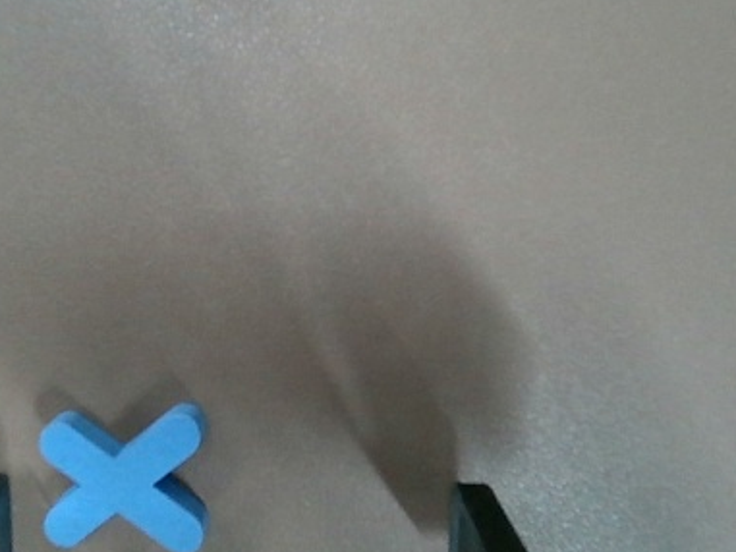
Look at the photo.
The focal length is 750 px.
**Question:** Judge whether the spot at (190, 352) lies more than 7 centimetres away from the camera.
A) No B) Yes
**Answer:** B

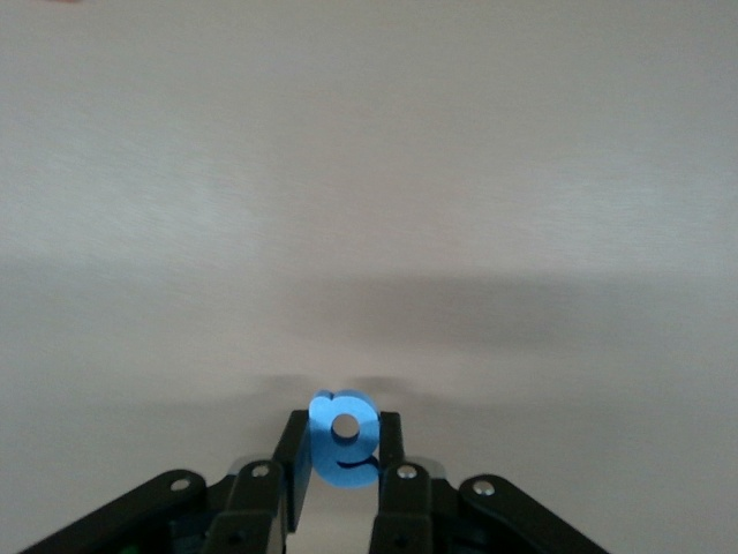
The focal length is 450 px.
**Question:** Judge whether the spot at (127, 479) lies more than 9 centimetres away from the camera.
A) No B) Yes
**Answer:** B

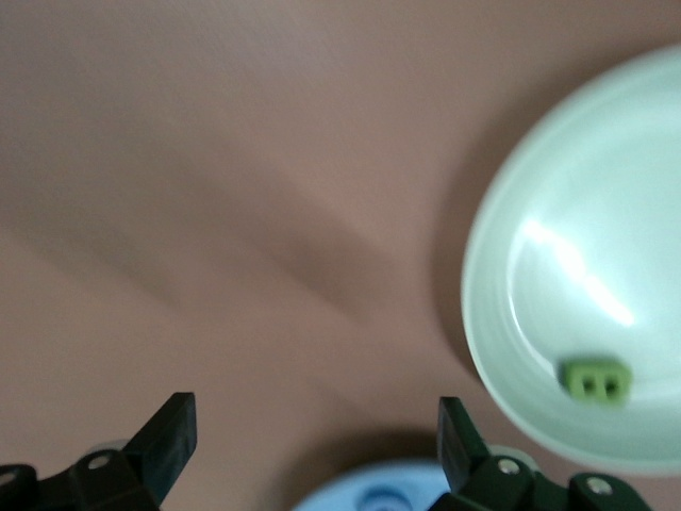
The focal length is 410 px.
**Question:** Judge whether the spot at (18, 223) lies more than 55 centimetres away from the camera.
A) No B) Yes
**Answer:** A

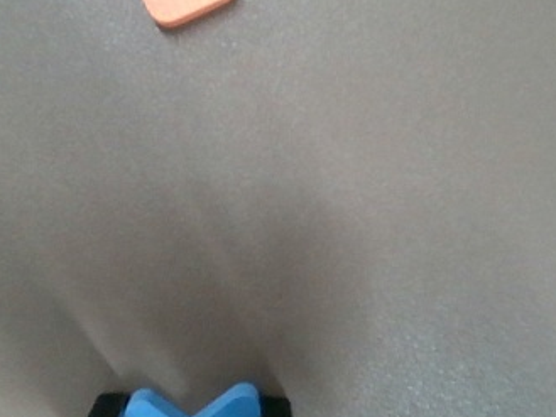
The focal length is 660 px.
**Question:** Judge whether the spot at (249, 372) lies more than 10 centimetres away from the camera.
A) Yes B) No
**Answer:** A

